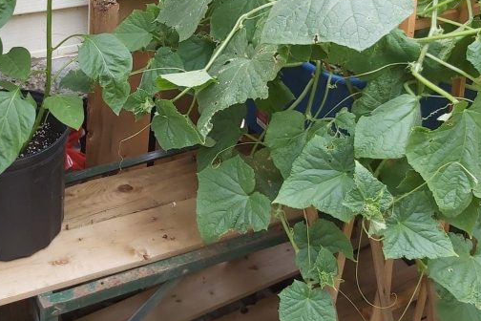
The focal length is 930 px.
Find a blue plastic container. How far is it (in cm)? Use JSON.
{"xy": [342, 96], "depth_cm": 176.3}
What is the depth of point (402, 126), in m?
1.451
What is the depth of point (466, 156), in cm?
142.7
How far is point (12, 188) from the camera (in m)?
1.634
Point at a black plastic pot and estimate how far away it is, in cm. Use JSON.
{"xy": [5, 198], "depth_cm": 164.1}
